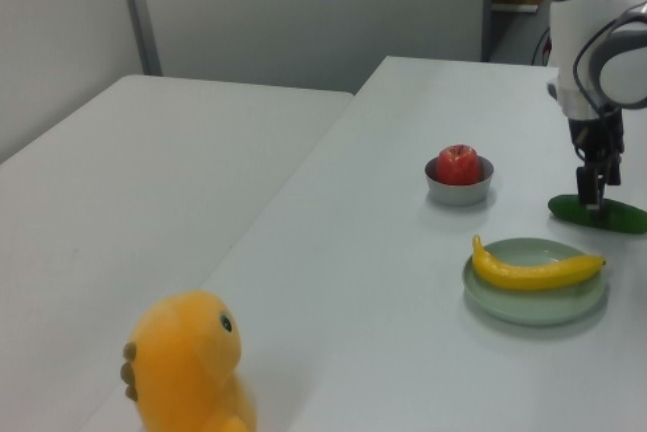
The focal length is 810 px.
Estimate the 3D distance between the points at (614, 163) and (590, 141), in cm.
12.3
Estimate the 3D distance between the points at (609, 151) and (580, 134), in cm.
7.4
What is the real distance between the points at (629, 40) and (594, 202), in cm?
28.1
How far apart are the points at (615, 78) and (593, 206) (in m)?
0.271
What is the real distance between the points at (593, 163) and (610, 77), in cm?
20.8
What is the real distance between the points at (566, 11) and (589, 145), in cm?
20.5
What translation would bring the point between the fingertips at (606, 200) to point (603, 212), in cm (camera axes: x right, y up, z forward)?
-1.8, -2.2, -4.4
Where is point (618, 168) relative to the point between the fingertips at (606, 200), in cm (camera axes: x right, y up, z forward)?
2.0, 5.0, 0.3
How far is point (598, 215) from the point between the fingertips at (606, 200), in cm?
5.8
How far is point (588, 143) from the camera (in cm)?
117.6
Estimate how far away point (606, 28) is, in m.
1.069
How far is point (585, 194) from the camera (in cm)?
120.1
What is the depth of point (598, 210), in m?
1.219
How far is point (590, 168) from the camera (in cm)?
116.9
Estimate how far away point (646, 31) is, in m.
0.969
